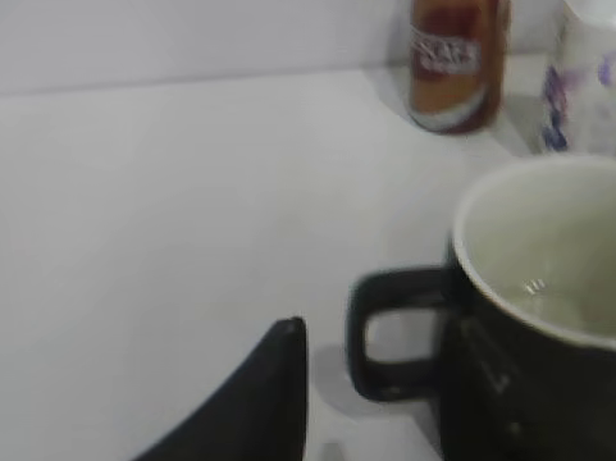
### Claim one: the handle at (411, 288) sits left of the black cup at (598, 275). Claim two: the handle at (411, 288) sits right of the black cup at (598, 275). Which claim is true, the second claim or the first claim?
the first claim

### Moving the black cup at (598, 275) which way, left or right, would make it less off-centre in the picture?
left

